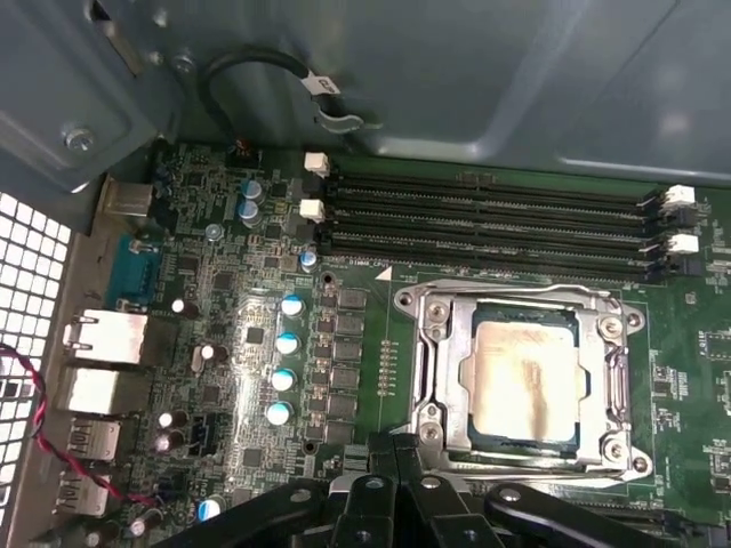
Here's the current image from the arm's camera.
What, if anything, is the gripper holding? Nothing.
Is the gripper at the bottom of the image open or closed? Closed.
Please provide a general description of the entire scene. The photo shows the inside of a grey metal computer case containing a green circuit board. A processor sits in a silver metal socket frame, with black memory slots above it and a column of ports along the left side. A black gripper is visible at the bottom edge, and a twisted red and black wire runs along the lower left.
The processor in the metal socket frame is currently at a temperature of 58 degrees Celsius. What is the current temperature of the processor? The processor is currently at 58 degrees Celsius.
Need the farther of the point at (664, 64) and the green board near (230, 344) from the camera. The green board near (230, 344)
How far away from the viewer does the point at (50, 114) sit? 11.6 cm
